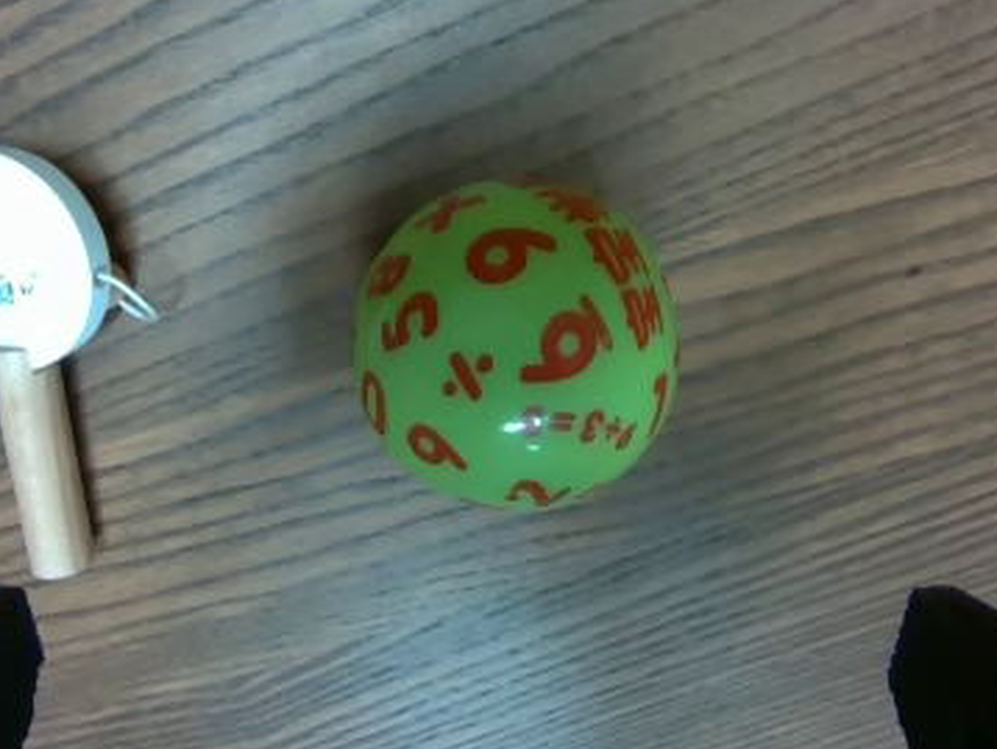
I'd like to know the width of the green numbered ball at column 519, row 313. 0.059 m
